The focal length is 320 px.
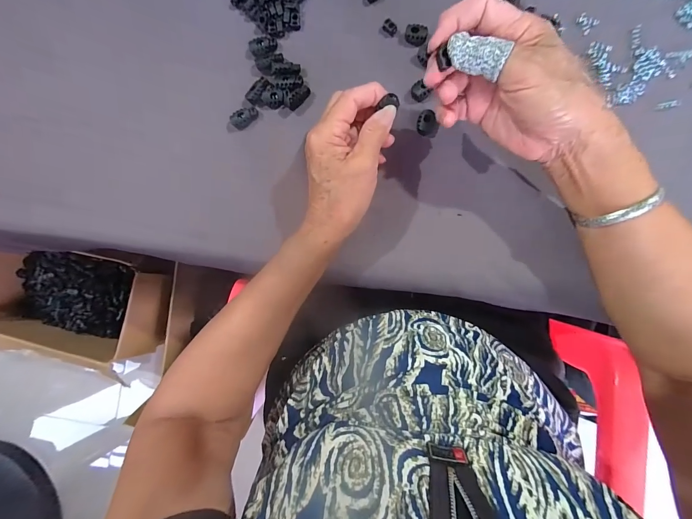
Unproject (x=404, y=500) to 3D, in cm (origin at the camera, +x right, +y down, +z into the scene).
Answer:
(3.5, 14.2, 18.8)

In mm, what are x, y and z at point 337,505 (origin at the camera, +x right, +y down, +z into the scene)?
(-5, 143, 184)

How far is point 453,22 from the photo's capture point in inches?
8.83

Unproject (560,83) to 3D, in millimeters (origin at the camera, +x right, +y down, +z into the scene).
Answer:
(139, -114, 206)

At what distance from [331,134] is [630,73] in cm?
29.2

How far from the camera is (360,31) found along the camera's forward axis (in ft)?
1.087

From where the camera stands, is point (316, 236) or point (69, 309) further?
point (69, 309)

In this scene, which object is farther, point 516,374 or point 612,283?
point 516,374

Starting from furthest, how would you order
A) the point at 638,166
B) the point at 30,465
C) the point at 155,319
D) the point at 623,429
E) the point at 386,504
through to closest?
the point at 30,465 → the point at 155,319 → the point at 623,429 → the point at 638,166 → the point at 386,504

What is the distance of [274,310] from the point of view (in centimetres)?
28.2

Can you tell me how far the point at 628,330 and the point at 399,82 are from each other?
30.8 cm

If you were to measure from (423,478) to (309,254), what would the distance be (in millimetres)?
175

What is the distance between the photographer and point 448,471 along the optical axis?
0.207 m

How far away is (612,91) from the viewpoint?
299 mm

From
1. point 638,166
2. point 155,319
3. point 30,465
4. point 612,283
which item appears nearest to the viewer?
point 638,166

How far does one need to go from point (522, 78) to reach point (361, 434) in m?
0.270

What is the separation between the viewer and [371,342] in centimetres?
32.1

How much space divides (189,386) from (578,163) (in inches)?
14.04

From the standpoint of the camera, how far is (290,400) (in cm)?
32.9

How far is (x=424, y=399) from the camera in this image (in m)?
0.260

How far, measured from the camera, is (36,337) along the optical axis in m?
0.797

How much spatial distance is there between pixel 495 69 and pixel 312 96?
180 mm

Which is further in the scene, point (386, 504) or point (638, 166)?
point (638, 166)
